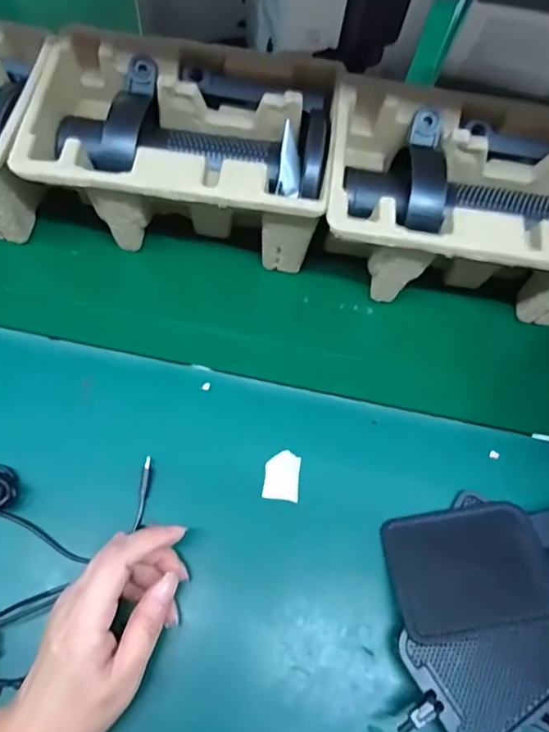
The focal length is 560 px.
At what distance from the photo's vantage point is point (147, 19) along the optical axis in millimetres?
540

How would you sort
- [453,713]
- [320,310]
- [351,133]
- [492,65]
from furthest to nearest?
[320,310], [351,133], [492,65], [453,713]

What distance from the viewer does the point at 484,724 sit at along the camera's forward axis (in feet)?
1.135

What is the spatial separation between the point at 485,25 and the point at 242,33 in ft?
1.009

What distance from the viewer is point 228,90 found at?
1.412ft

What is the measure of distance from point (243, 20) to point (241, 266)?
0.893ft

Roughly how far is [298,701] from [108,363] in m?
0.267

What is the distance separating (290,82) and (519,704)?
454 millimetres

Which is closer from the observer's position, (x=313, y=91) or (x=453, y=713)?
(x=453, y=713)

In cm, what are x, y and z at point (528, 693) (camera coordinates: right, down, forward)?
(15.3, 19.7, 35.4)

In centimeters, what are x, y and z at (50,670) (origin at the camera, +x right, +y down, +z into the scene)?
(-11.9, 16.1, 30.3)

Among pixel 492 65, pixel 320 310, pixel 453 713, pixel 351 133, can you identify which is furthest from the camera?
pixel 320 310

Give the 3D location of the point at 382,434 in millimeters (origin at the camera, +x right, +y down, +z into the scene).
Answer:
(81, 51, 429)

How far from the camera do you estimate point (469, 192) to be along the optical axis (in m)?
0.432

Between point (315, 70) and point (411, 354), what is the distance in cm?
24.3

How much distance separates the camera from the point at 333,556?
1.299ft

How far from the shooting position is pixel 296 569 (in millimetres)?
394

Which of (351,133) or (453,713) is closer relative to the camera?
(453,713)

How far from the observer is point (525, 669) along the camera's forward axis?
0.355 m

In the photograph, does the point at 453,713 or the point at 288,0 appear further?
the point at 288,0

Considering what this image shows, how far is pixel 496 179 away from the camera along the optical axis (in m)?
0.434

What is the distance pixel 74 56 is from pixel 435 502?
43.2 cm

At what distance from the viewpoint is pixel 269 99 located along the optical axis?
416 millimetres
